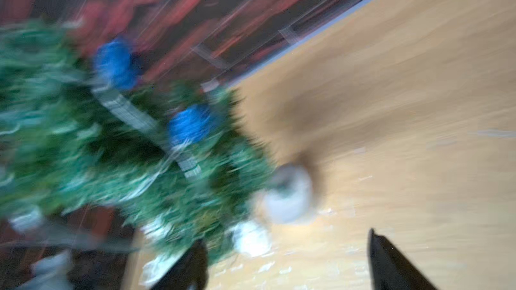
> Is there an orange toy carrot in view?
No.
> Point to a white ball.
(x=252, y=237)
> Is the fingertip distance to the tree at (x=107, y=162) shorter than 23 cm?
Yes.
